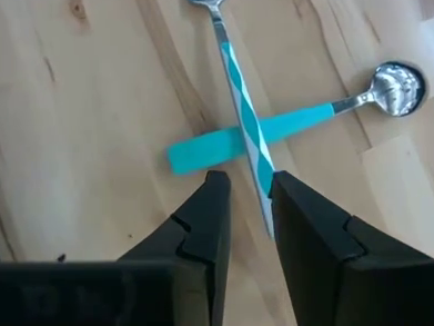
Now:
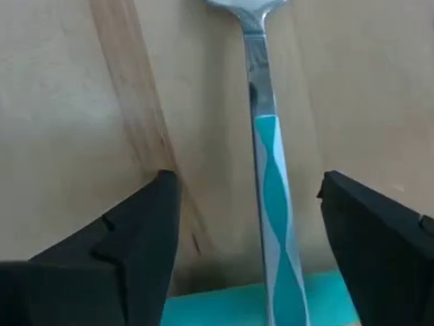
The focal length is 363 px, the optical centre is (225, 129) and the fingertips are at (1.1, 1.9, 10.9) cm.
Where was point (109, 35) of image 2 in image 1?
[150, 24]
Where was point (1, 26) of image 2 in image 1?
[101, 23]
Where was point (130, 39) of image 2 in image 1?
[160, 25]
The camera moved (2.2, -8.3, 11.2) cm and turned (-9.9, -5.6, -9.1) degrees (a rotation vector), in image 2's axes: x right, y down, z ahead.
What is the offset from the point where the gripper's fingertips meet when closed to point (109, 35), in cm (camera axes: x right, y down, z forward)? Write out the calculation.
Same point in image 1: (150, 24)
Lens distortion: small
Without the rotation = (150, 24) rotated by (9.9, 5.6, 9.1) degrees = (206, -55)
Disparity in x = 206 − 109 = 97 px
Pixels from centre = 206 − 225 = -19 px
Depth = (focal length × move right − pixels from centre × move ahead) / disparity = (363 × 2.2 − (-19) × 11.2) / 97 = (798.6 − (-212.8)) / 97 = 1011.4 / 97 = 10.4 cm
Right of the camera = (x − centre x) × depth / focal length = (109 − 225) × 10.4 / 363 = -3.3 cm
Down from the camera = (y − centre y) × depth / focal length = (35 − 129) × 10.4 / 363 = -2.7 cm
Offset = (right, down, depth) − fingertips = (-3.3, -2.7, 10.4) − (1.1, 1.9, 10.9) = (-4.4, -4.6, -0.5) cm
Is that point where the fingertips would close? no
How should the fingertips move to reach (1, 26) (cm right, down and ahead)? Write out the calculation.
Same point in image 1: (101, 23)
Lens distortion: small
Without the rotation = (101, 23) rotated by (9.9, 5.6, 9.1) degrees = (156, -62)
Disparity in x = 156 − 1 = 155 px
Pixels from centre = 156 − 225 = -69 px
Depth = (focal length × move right − pixels from centre × move ahead) / disparity = (363 × 2.2 − (-69) × 11.2) / 155 = (798.6 − (-772.8)) / 155 = 1571.4 / 155 = 10.1 cm
Right of the camera = (x − centre x) × depth / focal length = (1 − 225) × 10.1 / 363 = -6.2 cm
Down from the camera = (y − centre y) × depth / focal length = (26 − 129) × 10.1 / 363 = -2.9 cm
Offset = (right, down, depth) − fingertips = (-6.2, -2.9, 10.1) − (1.1, 1.9, 10.9) = (-7.3, -4.8, -0.8) cm
Is that point where the fingertips would close? no
